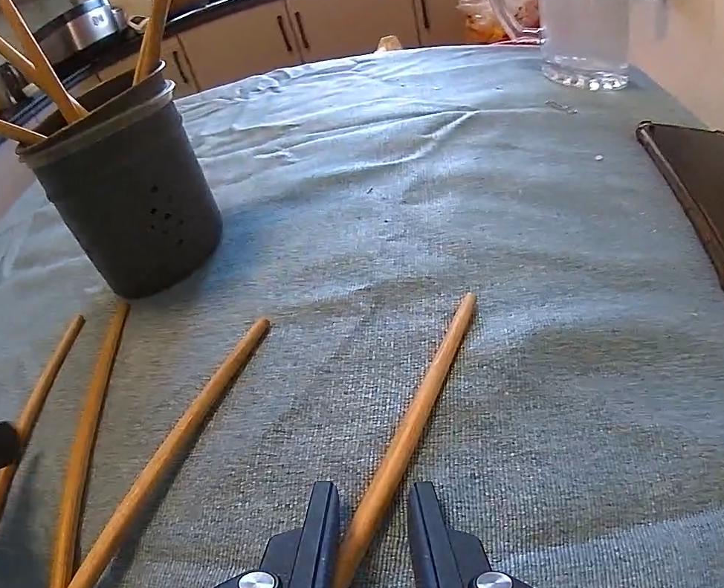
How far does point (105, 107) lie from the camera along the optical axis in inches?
6.11

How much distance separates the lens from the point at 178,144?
0.648 ft

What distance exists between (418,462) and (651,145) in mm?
246

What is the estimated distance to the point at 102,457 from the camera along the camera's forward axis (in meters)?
0.15

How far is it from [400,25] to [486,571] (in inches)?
56.88

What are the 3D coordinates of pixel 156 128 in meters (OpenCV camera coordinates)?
(-0.090, -0.077, 0.179)

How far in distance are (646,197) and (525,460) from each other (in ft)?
0.55

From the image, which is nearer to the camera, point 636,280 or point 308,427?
point 308,427

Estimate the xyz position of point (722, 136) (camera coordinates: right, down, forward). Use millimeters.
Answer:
(245, -125, 231)

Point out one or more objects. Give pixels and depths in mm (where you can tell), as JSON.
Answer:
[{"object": "outermost chopstick", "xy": [415, 415], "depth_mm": 137}, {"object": "clear glass pitcher", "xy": [583, 6]}]

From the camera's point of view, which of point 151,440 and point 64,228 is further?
point 64,228

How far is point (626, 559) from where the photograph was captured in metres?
0.09

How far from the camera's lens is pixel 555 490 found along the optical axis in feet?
0.37

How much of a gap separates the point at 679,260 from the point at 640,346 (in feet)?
0.20

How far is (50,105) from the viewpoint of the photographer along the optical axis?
111.4 centimetres

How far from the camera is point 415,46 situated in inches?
49.65

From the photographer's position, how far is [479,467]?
124 millimetres

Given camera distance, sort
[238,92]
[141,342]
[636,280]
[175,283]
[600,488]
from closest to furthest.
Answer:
[600,488] < [636,280] < [141,342] < [175,283] < [238,92]
